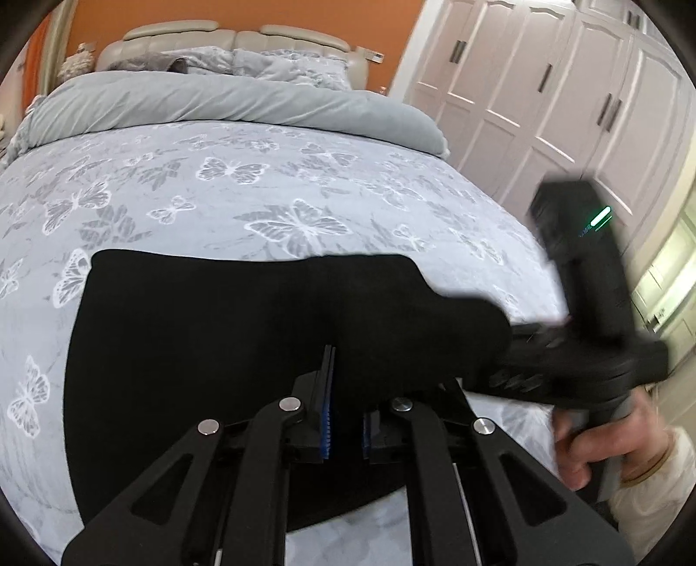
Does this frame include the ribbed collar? no
Let me check the distance from the bed at 270,183 to point 524,234. Report lengths in centimetres. Leave out the unit. 68.9
